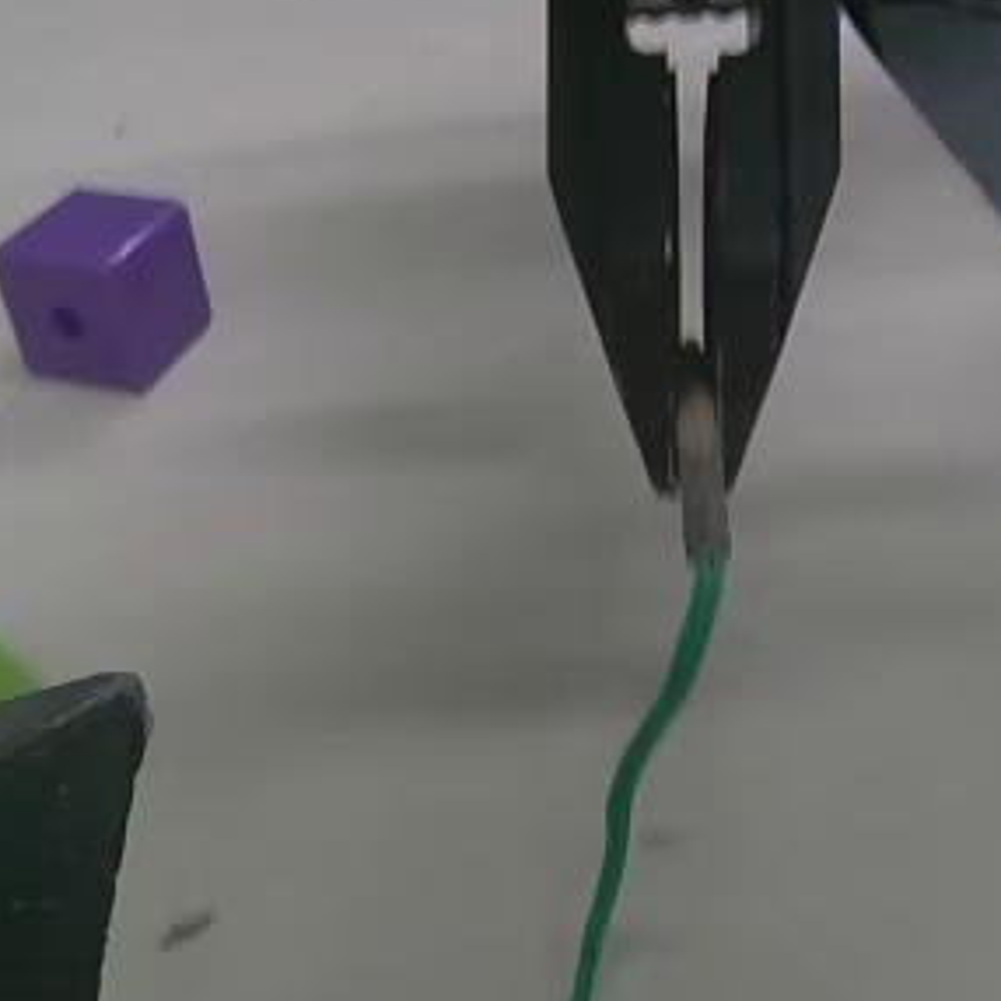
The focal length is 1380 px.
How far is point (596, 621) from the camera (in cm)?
21.3
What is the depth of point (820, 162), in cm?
16.0
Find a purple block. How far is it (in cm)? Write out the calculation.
Pixel: (106, 288)
Endpoints: (75, 195), (140, 391)
Apparent size = sqrt((140 - 75)^2 + (391 - 195)^2) = 206 px
Actual size ≈ 4.2 cm
Distance = focal length * actual size / apparent size = 1380 * 4.2 / 206 = 28.1 cm
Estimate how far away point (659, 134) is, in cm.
16.4
